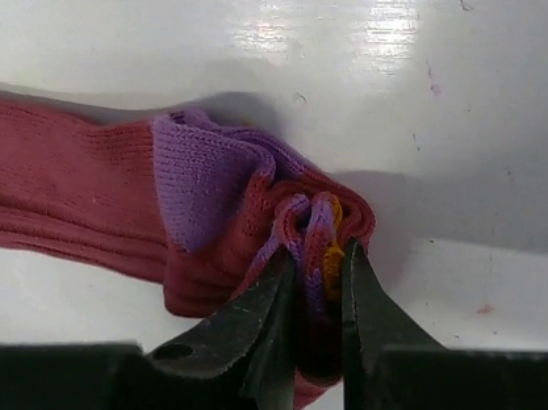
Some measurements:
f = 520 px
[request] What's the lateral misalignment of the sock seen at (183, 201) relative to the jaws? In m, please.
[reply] Left by 0.042 meters
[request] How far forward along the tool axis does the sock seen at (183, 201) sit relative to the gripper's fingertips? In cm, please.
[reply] About 1.4 centimeters
